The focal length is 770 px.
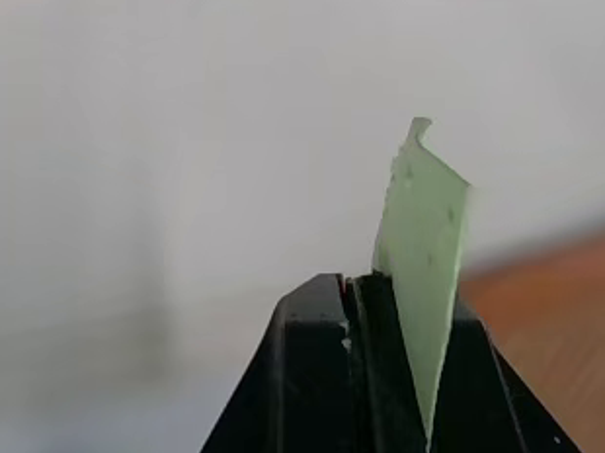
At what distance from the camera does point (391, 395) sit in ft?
0.226

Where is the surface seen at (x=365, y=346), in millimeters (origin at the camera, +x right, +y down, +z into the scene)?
(6, 12, 74)

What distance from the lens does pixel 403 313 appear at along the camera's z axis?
76 millimetres

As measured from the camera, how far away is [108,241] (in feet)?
0.956

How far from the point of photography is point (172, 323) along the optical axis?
26.8 centimetres

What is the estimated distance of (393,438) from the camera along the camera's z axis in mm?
65

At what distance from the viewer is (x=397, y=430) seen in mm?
66

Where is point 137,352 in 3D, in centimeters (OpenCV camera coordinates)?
(-5.7, 4.4, 26.5)

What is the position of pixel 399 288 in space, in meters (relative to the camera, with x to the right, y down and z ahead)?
(0.010, 0.006, 0.079)

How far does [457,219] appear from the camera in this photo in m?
0.069

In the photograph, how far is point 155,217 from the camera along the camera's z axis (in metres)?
0.293

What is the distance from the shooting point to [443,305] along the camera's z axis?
6.8 centimetres
